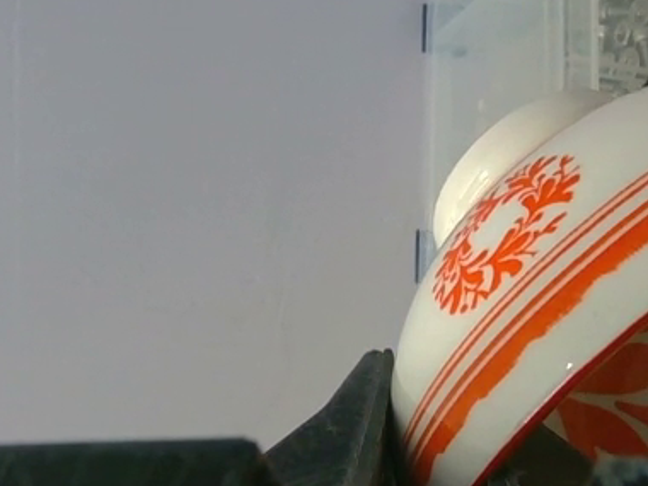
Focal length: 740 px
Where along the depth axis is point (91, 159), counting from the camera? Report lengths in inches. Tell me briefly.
16 in.
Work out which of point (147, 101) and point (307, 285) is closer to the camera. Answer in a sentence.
The closer one is point (147, 101).
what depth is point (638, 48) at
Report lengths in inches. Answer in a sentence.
That's 10 in.
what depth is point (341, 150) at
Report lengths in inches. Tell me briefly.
Approximately 16 in.
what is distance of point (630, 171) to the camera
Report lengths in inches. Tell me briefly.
Roughly 3 in.
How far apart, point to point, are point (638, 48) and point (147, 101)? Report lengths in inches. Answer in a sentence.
I'd say 10 in.
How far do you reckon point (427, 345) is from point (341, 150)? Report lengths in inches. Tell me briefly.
13 in
